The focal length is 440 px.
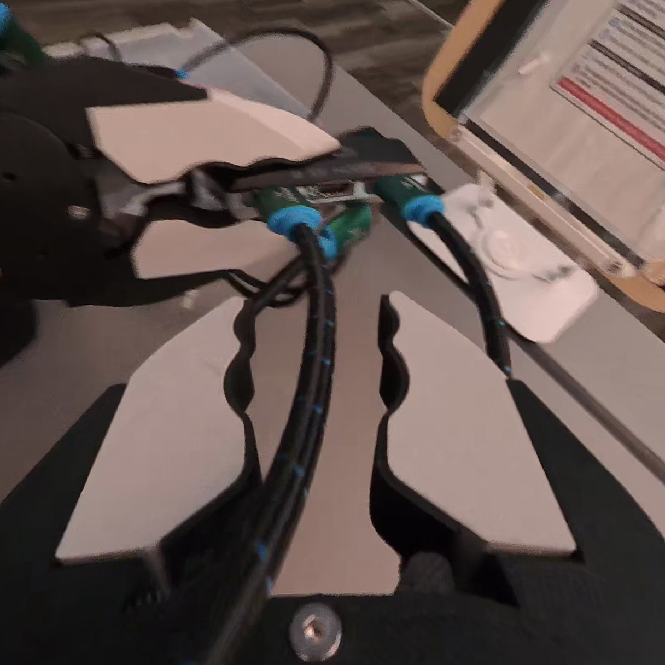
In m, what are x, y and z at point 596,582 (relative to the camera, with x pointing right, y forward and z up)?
(0.035, 0.060, -0.033)

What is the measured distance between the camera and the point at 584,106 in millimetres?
379

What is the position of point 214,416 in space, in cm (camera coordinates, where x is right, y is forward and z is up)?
(-2.3, 8.4, -1.6)

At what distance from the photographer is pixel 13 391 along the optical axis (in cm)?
34.3

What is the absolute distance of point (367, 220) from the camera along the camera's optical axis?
0.211 metres

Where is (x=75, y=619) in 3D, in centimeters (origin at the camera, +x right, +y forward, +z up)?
(-3.2, 5.5, -3.6)

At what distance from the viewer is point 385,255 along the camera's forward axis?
522 mm

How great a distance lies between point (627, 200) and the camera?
37.6 centimetres

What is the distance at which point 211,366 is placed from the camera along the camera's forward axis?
97mm

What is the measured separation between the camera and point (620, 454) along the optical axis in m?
0.457

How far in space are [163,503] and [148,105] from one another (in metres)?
0.139

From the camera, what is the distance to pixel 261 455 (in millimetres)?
365

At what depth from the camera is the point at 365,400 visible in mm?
416
